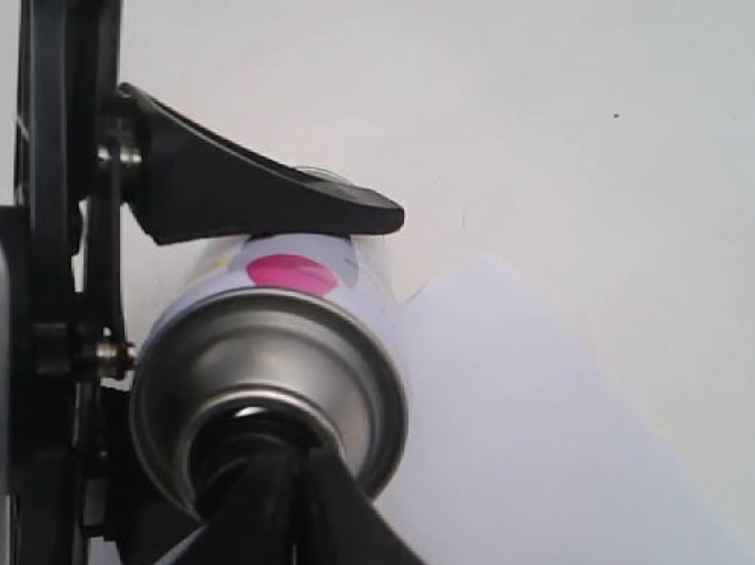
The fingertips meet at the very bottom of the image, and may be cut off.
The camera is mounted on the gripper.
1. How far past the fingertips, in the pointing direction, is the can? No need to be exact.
~3 centimeters.
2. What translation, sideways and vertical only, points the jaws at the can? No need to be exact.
0 centimeters to the left, 2 centimeters up.
